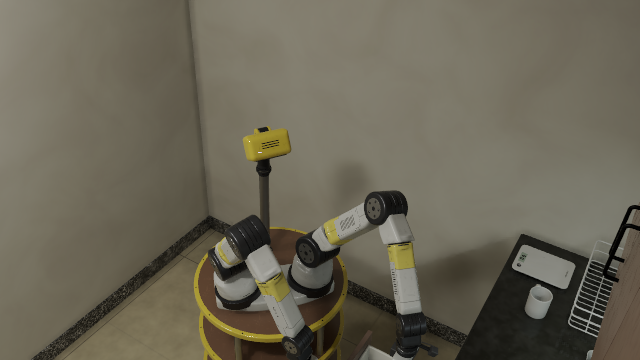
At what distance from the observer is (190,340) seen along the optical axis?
10.166ft

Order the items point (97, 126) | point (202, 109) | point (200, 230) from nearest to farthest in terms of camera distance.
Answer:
point (97, 126) → point (202, 109) → point (200, 230)

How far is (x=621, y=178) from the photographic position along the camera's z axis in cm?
222.4

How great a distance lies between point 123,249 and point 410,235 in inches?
76.47

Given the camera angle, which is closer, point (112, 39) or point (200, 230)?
point (112, 39)

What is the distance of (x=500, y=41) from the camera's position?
2.212 m

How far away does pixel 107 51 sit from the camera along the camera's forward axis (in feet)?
8.596

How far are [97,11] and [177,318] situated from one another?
1630 mm

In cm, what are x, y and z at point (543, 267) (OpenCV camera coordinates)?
(89.8, 35.1, 238.7)

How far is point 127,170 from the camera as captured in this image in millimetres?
2986

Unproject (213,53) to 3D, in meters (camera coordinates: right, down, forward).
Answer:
(-0.544, -0.646, 3.037)

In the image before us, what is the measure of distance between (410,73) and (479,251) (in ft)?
2.946

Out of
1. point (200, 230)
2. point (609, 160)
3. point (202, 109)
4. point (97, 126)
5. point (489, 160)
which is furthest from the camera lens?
point (200, 230)

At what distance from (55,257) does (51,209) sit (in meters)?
0.260

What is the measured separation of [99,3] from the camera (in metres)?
2.497

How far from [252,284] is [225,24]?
1.408 metres

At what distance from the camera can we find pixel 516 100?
90.26 inches

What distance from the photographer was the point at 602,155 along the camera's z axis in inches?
87.38

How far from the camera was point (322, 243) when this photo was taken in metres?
2.011

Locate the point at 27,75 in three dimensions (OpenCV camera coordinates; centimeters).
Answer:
(-114.2, -40.8, 232.1)

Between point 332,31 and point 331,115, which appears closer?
point 332,31

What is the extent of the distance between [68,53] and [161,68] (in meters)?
0.558

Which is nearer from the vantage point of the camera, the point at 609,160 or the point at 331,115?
the point at 609,160
